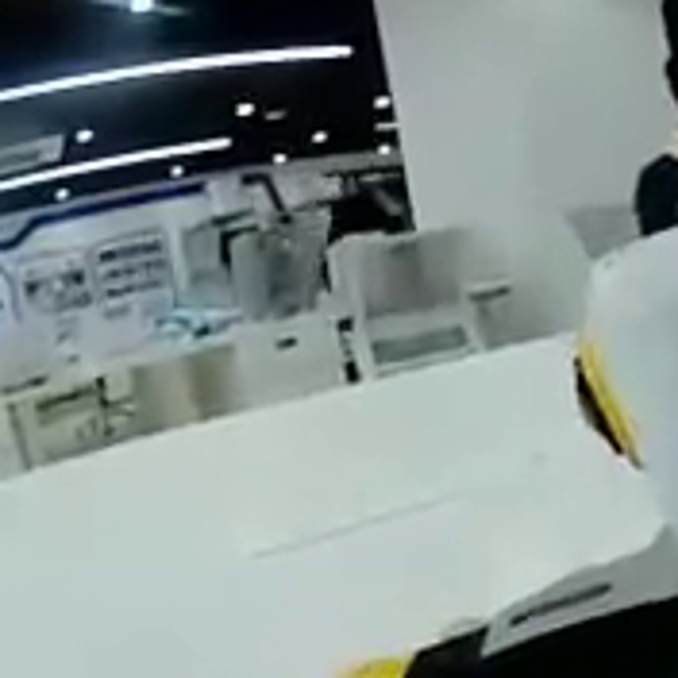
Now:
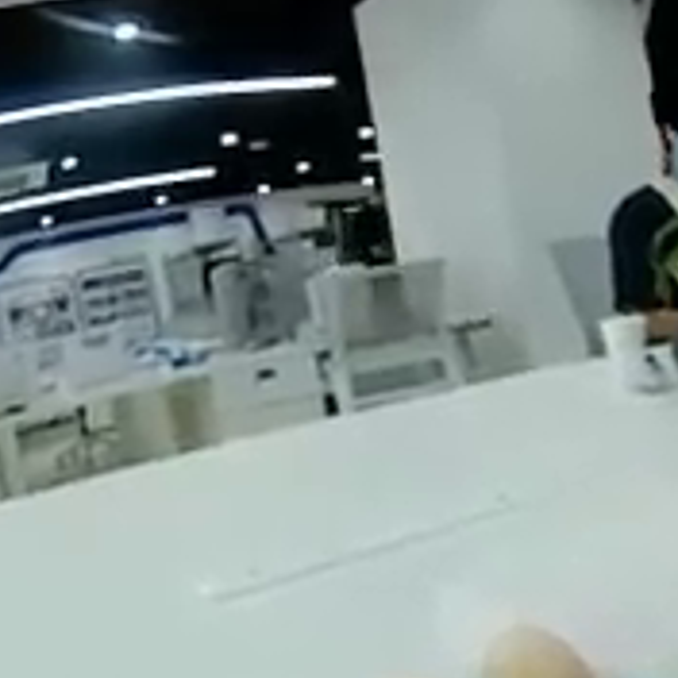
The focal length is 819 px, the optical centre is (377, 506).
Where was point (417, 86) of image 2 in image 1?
[435, 55]
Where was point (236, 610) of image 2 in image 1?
[280, 567]
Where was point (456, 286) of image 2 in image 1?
[475, 255]
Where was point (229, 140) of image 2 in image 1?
[244, 111]
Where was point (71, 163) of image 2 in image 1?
[86, 136]
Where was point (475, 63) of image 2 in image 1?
[492, 32]
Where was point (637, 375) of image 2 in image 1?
hidden
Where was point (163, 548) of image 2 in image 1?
[201, 510]
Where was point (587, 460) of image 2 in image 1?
hidden
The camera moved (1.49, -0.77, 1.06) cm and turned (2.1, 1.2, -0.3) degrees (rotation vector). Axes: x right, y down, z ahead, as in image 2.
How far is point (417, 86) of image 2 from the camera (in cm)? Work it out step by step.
Same point in image 1: (435, 55)
Lens distortion: too large to triangulate
Depth by eye ≈ 370.7 cm
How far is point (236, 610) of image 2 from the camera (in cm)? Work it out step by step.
Same point in image 1: (280, 567)
Lens distortion: small
With the camera's turn undone = (280, 567) rotated by (-2.1, -1.2, 0.3) degrees = (262, 597)
Parallax in x = 262 - 236 = 26 px
Pixels from centre = 262 - 377 = -115 px
Depth = (focal length × move right - pixels from centre × move ahead) / parallax = (819 × 1.49 - (-115) × 1.06) / 26 = (1220.31 - (-121.9)) / 26 = 1342.21 / 26 = 51.6 cm
